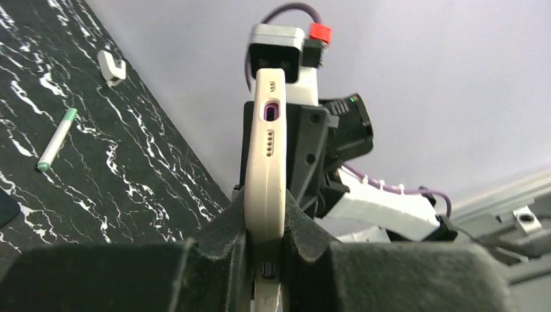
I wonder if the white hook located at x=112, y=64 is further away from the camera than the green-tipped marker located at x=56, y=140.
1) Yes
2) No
1
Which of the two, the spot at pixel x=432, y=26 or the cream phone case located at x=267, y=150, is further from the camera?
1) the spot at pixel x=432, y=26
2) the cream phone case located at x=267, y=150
1
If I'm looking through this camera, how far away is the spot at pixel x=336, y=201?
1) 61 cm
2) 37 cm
2
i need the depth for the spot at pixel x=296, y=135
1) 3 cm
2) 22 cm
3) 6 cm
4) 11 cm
2
